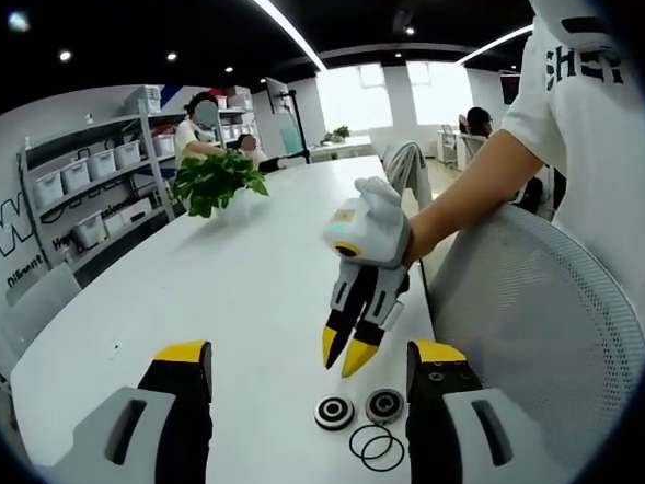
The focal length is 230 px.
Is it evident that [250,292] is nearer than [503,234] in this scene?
No

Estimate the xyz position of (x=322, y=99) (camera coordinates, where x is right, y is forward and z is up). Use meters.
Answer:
(0.014, 5.061, 3.595)

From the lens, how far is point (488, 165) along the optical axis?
0.239 metres

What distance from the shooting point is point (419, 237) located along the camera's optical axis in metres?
0.257

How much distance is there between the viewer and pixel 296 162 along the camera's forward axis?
6.956 feet

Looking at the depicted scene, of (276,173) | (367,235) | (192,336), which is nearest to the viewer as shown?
(367,235)

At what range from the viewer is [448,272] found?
1.084 feet

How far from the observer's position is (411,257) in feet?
0.849

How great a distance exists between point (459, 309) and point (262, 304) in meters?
0.335

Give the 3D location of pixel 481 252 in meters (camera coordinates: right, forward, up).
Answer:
(0.223, 0.270, -0.015)

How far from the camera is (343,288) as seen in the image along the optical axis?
0.262m

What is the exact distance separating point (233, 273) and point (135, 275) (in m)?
0.441

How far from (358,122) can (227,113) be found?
3171mm

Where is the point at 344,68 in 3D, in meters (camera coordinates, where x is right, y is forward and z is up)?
(0.572, 4.612, 4.338)

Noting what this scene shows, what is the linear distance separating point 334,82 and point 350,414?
20.493 feet

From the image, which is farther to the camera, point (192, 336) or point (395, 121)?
point (395, 121)

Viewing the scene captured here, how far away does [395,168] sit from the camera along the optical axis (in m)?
1.097

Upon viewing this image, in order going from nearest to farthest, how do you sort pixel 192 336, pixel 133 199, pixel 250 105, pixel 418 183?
pixel 192 336, pixel 418 183, pixel 133 199, pixel 250 105

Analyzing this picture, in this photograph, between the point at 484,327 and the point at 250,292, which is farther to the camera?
the point at 250,292

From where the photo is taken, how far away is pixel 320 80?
4858 millimetres

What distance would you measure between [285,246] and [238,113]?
4.461 meters

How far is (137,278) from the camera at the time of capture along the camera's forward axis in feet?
1.909

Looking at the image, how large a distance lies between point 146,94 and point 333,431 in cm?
315.9
